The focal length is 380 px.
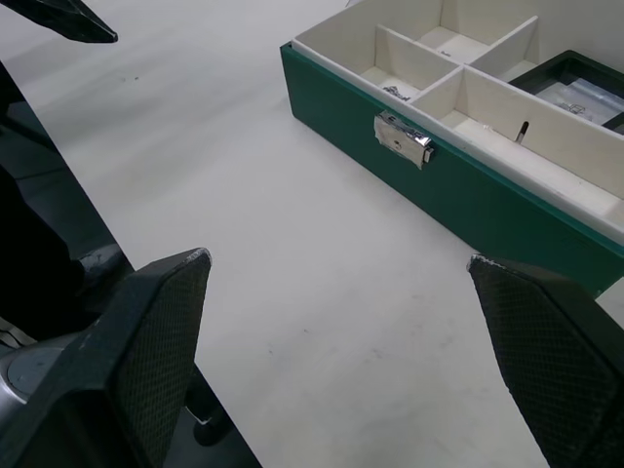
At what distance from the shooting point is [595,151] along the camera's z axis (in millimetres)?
212

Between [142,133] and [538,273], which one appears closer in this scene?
[538,273]

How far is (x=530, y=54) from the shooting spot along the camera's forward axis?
28.6 centimetres

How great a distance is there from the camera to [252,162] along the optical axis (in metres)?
0.272

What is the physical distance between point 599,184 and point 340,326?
0.172 metres

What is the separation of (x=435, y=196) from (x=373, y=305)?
0.069 m

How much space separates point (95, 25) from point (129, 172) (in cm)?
9.7

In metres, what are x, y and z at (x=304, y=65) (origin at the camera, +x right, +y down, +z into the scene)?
(-0.005, -0.105, 0.242)

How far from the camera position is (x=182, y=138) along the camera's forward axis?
296 millimetres

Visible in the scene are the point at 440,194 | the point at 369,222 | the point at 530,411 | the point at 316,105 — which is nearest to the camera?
the point at 530,411

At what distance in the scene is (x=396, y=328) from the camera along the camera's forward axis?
194 mm

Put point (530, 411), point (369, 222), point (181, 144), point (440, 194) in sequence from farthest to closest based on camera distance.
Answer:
point (181, 144) > point (369, 222) > point (440, 194) > point (530, 411)

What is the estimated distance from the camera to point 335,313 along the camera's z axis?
20.2cm

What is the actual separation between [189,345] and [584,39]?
309 mm

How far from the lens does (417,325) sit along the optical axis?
0.634 ft

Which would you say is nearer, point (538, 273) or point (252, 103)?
point (538, 273)

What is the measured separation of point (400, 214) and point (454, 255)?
0.132 feet

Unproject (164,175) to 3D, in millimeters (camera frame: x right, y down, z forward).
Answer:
(-107, -39, 276)

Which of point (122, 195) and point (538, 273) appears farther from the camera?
point (122, 195)

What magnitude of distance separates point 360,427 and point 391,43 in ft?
0.849

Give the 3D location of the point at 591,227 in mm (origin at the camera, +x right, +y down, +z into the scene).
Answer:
(110, -1, 149)

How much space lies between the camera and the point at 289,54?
0.813ft

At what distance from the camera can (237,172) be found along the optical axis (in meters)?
0.268
